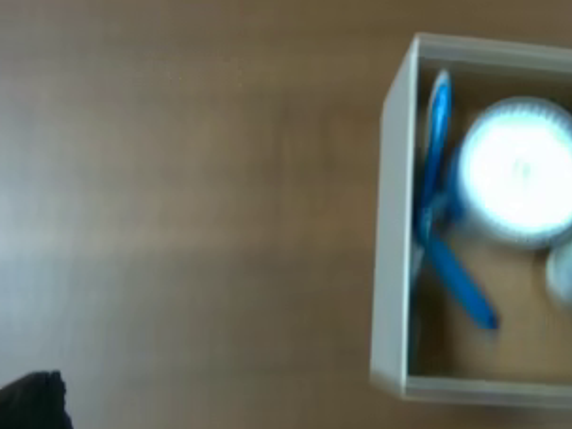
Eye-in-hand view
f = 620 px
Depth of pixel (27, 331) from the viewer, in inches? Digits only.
16.0
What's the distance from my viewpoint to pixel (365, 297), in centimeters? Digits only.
40.8
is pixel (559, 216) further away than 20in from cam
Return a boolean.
false
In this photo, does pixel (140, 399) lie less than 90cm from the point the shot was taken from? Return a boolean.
true
